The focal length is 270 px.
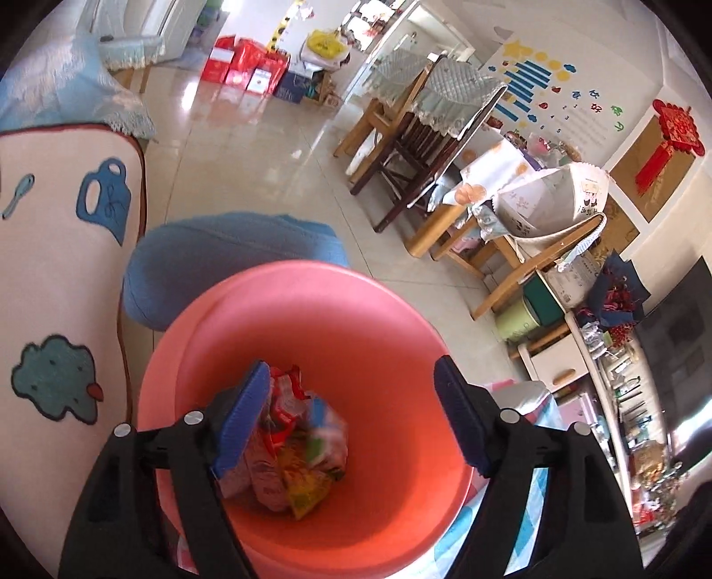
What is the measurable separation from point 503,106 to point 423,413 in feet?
8.096

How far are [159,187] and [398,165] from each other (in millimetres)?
1157

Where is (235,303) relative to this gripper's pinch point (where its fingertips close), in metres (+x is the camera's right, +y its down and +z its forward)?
(-0.073, -0.027, 0.030)

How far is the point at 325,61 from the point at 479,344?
2.890m

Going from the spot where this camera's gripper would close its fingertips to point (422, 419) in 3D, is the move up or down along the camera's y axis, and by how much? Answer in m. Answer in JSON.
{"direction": "down", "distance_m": 0.076}

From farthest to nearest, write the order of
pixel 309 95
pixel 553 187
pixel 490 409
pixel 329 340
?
1. pixel 309 95
2. pixel 553 187
3. pixel 329 340
4. pixel 490 409

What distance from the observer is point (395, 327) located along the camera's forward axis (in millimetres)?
231

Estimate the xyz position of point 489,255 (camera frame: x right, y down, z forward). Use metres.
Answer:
(0.978, -0.248, 1.750)

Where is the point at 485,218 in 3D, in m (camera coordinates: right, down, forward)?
(0.693, -0.375, 1.256)

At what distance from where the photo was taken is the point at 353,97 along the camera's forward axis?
2.805 meters

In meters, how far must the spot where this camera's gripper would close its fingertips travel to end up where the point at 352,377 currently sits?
0.133

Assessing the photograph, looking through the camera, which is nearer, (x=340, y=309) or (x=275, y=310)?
(x=275, y=310)

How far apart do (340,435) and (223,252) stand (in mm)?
199

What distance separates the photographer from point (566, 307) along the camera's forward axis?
3.823 ft

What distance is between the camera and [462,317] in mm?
1338

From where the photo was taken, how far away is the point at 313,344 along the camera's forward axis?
0.785ft

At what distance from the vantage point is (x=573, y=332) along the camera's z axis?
3.480 ft

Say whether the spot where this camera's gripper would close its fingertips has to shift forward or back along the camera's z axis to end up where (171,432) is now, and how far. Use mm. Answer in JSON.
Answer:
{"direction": "back", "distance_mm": 72}

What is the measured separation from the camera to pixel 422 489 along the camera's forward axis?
6.60 inches

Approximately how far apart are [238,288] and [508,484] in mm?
159

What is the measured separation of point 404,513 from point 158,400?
0.607ft

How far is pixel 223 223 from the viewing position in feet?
0.722

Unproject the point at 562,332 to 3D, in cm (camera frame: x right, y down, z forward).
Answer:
(113.7, 22.4, 113.9)

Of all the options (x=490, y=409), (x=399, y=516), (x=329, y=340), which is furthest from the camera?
(x=329, y=340)

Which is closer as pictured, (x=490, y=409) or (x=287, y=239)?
(x=490, y=409)

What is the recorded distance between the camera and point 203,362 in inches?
5.83

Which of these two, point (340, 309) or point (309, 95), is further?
point (309, 95)
